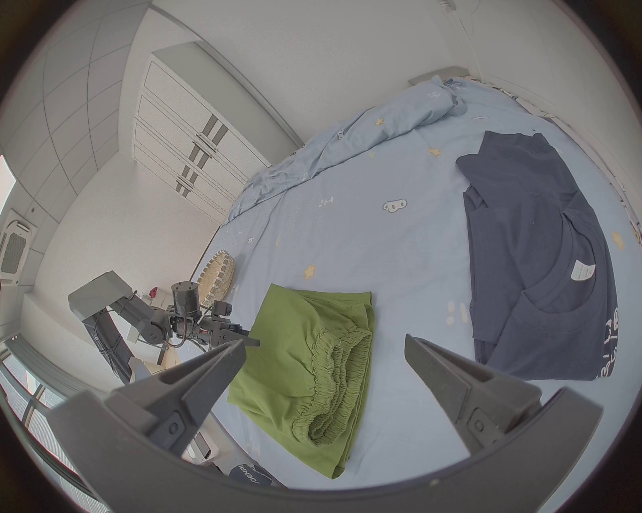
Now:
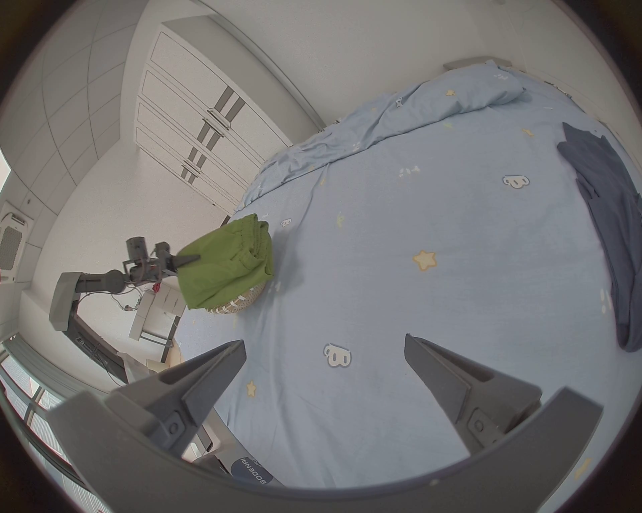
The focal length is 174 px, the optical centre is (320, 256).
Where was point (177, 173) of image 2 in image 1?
[172, 187]
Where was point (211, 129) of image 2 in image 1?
[200, 151]
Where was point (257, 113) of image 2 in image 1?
[239, 138]
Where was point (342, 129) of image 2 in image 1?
[299, 158]
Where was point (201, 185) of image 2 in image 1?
[194, 198]
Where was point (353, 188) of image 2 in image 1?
[292, 215]
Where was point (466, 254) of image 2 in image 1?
[332, 267]
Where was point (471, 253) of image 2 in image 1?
[335, 267]
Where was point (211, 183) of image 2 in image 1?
[203, 197]
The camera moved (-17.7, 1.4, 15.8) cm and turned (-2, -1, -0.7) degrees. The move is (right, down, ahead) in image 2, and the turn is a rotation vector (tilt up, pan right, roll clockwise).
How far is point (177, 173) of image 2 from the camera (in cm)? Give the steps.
Match in image 1: (172, 187)
Lens distortion: too large to triangulate
Estimated depth: about 165.2 cm
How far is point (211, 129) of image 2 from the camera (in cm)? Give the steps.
Match in image 1: (200, 151)
Lens distortion: too large to triangulate
Estimated depth: about 109.9 cm
